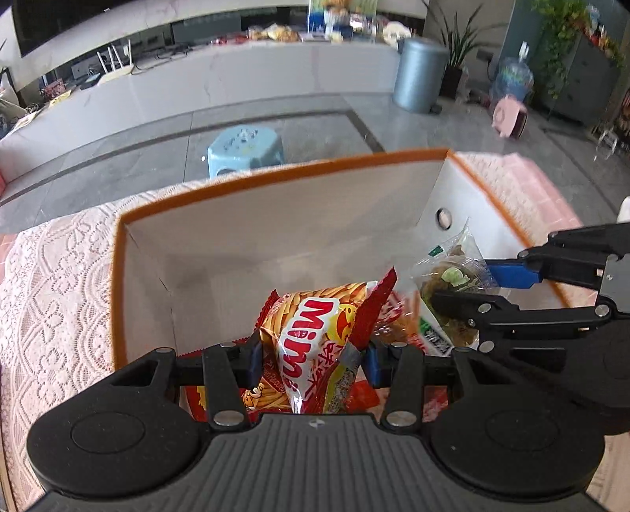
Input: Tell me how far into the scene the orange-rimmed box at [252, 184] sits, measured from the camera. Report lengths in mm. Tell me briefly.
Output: The range from the camera to the orange-rimmed box at [252, 184] is 204 millimetres.
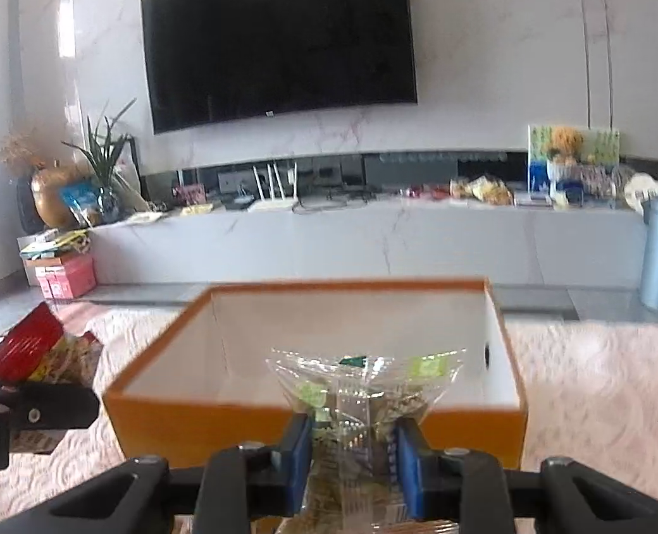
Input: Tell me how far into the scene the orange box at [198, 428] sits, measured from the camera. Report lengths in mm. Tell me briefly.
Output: The range from the camera to the orange box at [198, 428] is 292 millimetres.
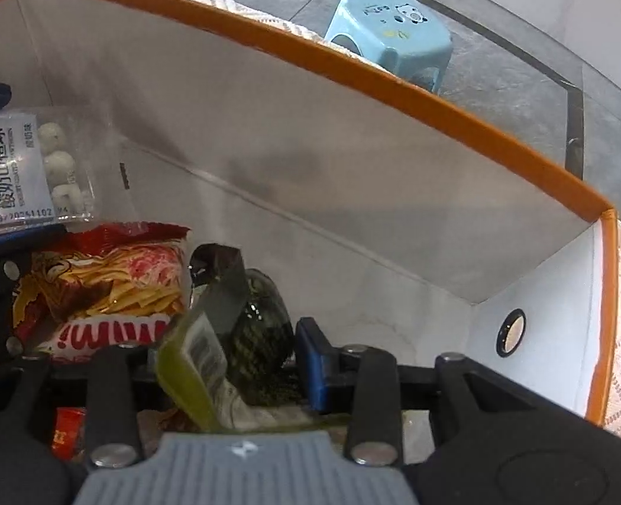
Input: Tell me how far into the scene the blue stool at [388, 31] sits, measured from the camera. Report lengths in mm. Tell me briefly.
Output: The range from the camera to the blue stool at [388, 31] is 731 millimetres.
